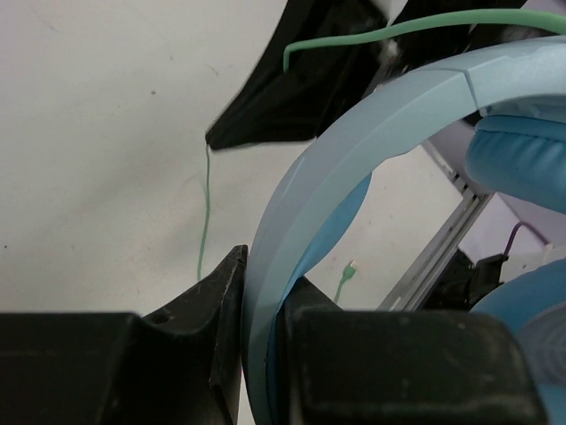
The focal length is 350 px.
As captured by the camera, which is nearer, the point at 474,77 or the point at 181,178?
the point at 474,77

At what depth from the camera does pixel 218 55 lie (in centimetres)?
59.1

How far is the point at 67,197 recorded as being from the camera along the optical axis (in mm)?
435

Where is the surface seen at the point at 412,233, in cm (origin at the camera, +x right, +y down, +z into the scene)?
(23.6, 3.9, 64.4)

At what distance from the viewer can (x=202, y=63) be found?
1.882 ft

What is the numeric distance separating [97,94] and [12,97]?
0.332 ft

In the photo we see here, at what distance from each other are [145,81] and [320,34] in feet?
1.323

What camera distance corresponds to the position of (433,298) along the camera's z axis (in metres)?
0.601

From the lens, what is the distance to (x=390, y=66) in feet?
0.771

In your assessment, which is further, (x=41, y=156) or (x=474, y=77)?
(x=41, y=156)

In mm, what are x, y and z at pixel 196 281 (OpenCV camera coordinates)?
(-117, 93, 468)

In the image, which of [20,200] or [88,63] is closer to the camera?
[20,200]

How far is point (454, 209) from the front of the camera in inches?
27.99

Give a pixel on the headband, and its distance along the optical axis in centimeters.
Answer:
(372, 123), 8.1 centimeters

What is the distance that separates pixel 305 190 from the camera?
86 millimetres

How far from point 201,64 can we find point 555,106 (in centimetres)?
56.4

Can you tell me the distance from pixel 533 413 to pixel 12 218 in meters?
0.508

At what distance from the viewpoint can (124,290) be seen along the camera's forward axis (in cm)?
43.0
